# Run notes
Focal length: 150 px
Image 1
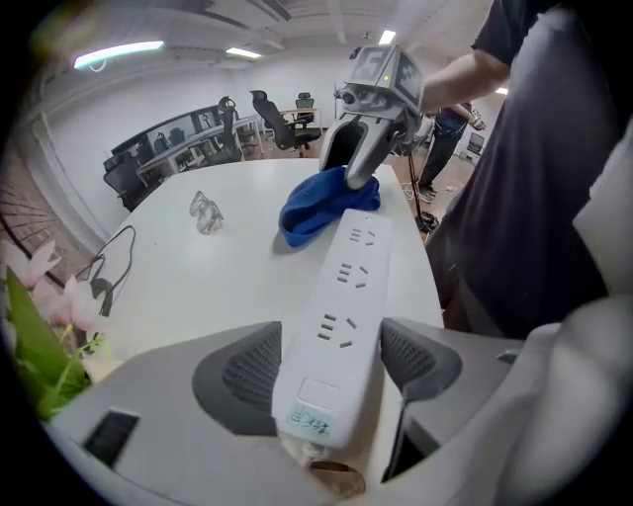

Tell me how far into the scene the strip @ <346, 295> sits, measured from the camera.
The camera is separated from the strip @ <346, 295> by 102 millimetres.
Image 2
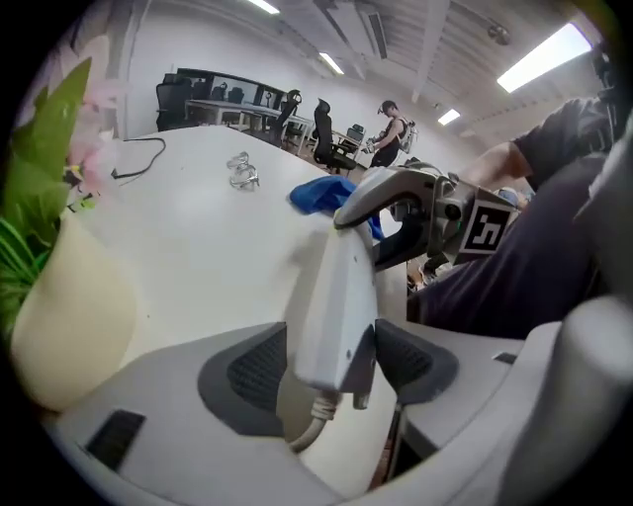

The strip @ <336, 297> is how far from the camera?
The strip @ <336, 297> sits 104 millimetres from the camera.
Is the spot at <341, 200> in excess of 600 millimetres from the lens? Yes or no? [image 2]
No.
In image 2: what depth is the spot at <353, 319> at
The spot at <353, 319> appears at a camera distance of 87 millimetres.
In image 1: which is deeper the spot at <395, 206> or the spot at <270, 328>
Given the spot at <395, 206> and the spot at <270, 328>, the farther one from the lens is the spot at <395, 206>.
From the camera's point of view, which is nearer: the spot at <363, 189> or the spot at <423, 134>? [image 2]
For the spot at <363, 189> versus the spot at <423, 134>, closer to the camera is the spot at <363, 189>.
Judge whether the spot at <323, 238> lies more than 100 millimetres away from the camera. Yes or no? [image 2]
Yes.
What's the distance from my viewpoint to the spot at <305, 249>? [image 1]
The distance between the lens and the spot at <305, 249> is 169 millimetres.
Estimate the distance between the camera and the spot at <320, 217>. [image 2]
From where the picture was taken, the spot at <320, 217> is about 238 millimetres away.
